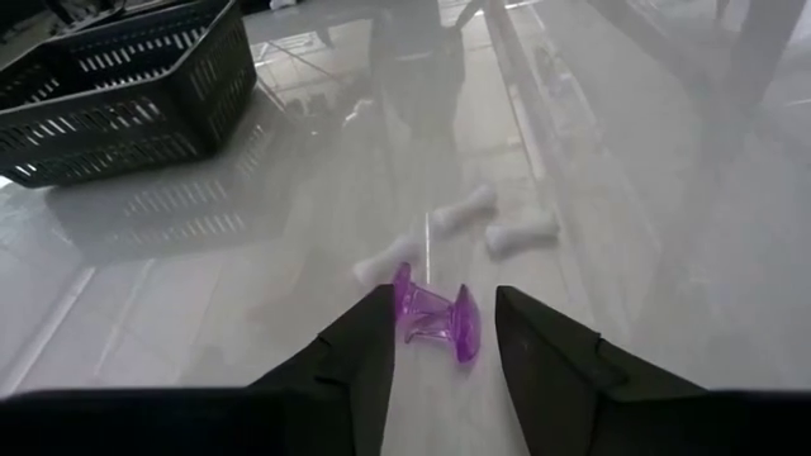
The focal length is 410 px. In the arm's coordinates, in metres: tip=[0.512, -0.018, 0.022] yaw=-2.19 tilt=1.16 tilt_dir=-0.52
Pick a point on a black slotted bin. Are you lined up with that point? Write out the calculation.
Black slotted bin: at (124, 94)
Where the gripper would land, going straight down: (457, 342)
Offset right in the picture ≈ -0.138 m
Offset up in the picture ≈ 0.115 m
Picture right, in the arm's axes = (cos(yaw), sin(yaw)) = (cos(-2.19), sin(-2.19)) = (-0.580, -0.814)
Picture up, in the arm's axes = (-sin(yaw), cos(yaw)) = (0.814, -0.580)
Move = offset right × picture right + offset up × picture up = -0.138 × (-0.580, -0.814) + 0.115 × (0.814, -0.580) = (0.174, 0.046) m
Target = tip + move = (0.512, -0.018) + (0.174, 0.046) = (0.686, 0.028) m
Length of the move = √(0.174² + 0.046²) = 0.180 m
Lined up (within 0.02 m)? 0.180 ≥ 0.02, so no
